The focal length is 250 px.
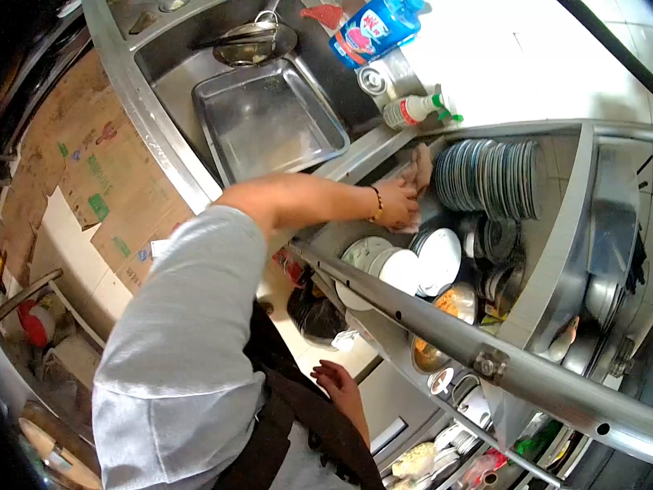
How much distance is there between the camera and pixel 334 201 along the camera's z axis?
1.106 ft

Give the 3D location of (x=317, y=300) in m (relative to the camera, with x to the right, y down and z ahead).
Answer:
(-0.042, 0.251, 1.110)

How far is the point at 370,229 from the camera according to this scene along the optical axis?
549 mm

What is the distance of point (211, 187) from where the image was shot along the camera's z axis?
43.1cm

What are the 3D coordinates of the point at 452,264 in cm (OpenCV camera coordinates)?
(30.6, 4.6, 55.4)

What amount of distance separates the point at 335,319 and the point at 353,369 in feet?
3.104

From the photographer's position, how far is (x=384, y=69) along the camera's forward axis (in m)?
0.504

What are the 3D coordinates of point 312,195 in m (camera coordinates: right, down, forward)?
(-0.018, -0.061, 0.305)

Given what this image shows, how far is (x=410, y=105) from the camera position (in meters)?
0.457

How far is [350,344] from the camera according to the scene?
101.1 centimetres

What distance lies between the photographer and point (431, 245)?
530mm

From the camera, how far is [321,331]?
3.478 ft

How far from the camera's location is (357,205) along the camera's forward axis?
0.379 m

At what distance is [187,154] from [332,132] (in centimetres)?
33.4
